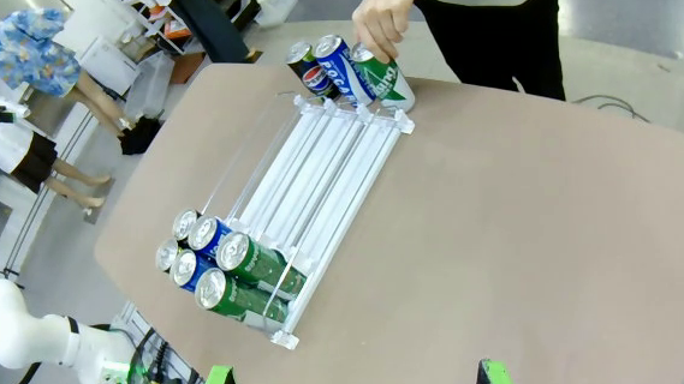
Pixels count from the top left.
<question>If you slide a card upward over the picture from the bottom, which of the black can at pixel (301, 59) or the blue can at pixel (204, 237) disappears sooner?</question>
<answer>the blue can</answer>
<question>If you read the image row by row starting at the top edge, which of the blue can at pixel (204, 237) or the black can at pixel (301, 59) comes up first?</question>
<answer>the black can</answer>
